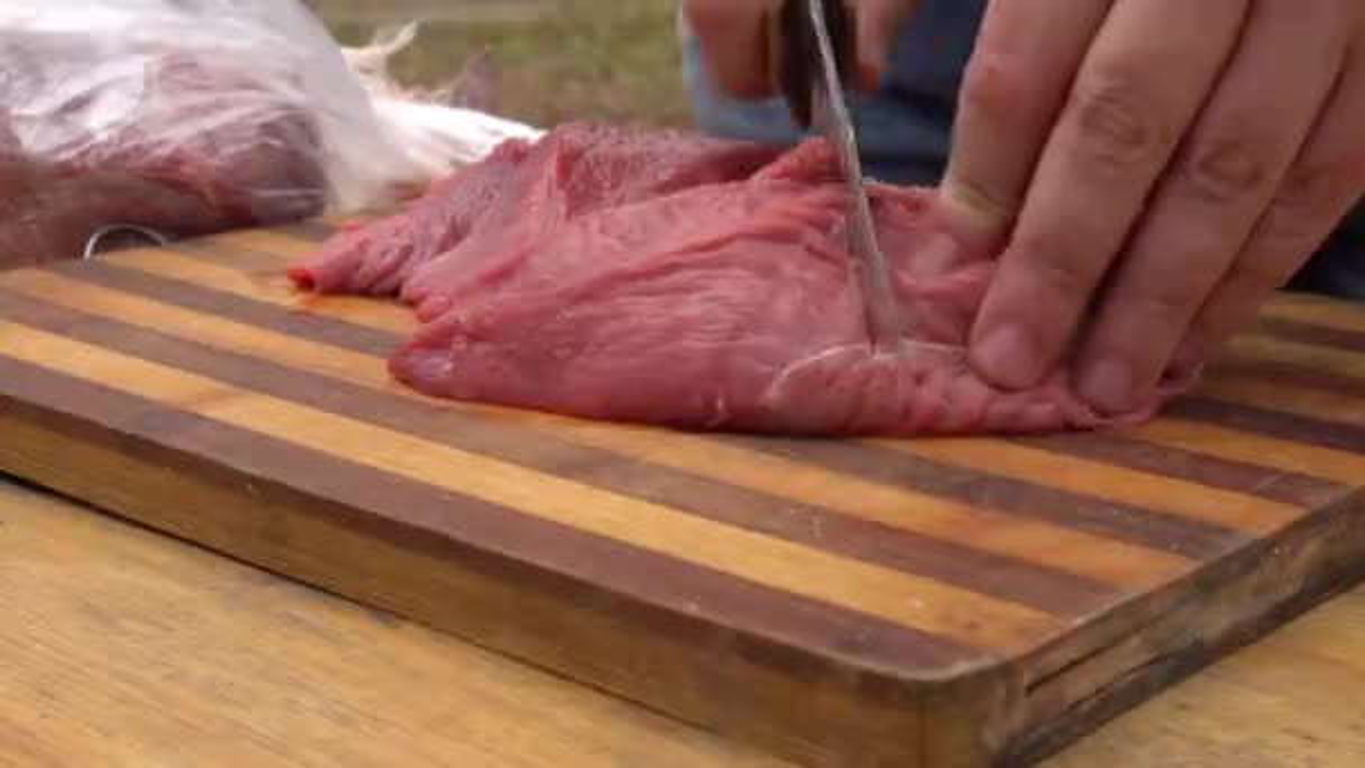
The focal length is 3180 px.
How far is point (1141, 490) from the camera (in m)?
0.760
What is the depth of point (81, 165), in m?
1.077
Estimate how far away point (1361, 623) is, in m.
0.740
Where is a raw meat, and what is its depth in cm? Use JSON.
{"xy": [688, 295], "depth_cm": 83.4}
